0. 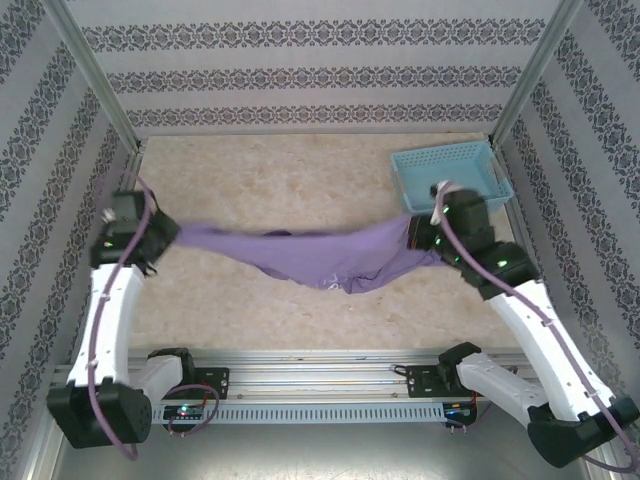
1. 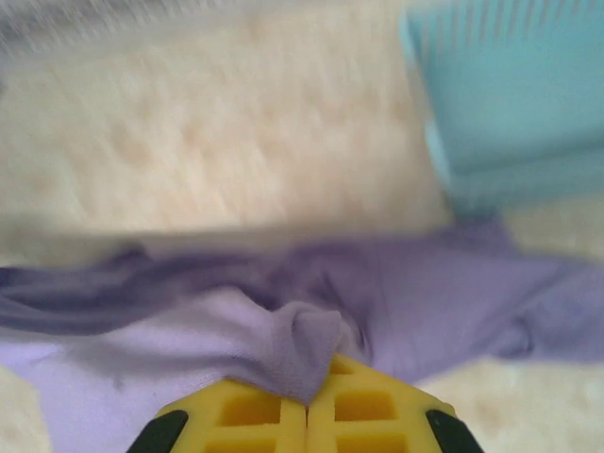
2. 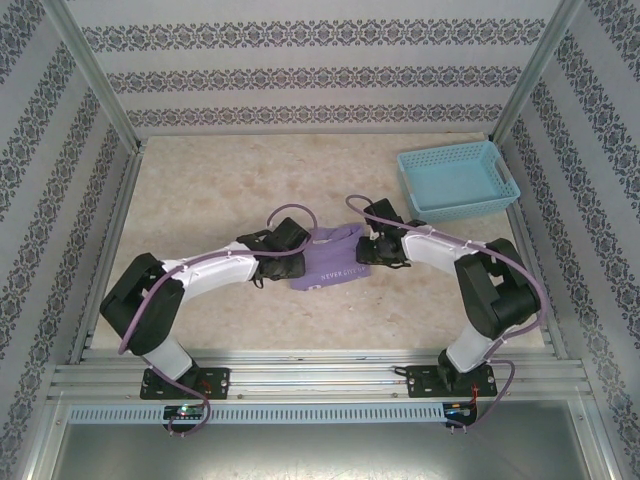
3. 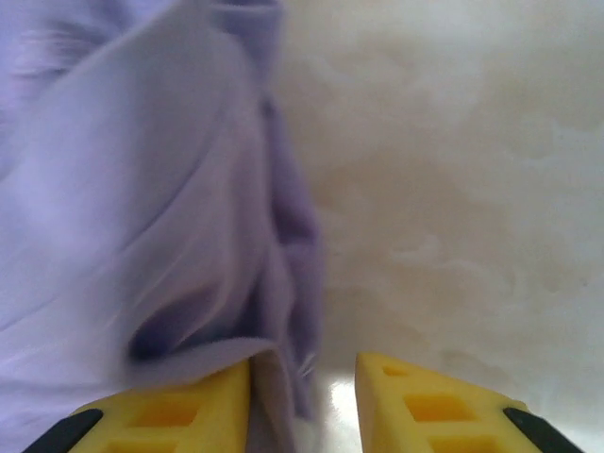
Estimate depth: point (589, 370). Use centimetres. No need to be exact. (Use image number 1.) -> 29 centimetres
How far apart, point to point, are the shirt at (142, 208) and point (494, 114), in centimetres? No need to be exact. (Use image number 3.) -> 9 centimetres
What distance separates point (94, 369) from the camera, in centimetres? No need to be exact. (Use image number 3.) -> 8 centimetres
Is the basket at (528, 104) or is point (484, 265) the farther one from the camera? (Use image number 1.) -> the basket at (528, 104)
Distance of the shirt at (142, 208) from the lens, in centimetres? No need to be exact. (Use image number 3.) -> 8 centimetres
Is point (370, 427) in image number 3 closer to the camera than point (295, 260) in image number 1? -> yep
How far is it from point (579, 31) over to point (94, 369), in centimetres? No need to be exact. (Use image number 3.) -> 14 centimetres
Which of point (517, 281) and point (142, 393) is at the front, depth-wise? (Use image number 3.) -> point (142, 393)
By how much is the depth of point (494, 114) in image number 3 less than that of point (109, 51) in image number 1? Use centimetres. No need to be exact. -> 56 centimetres
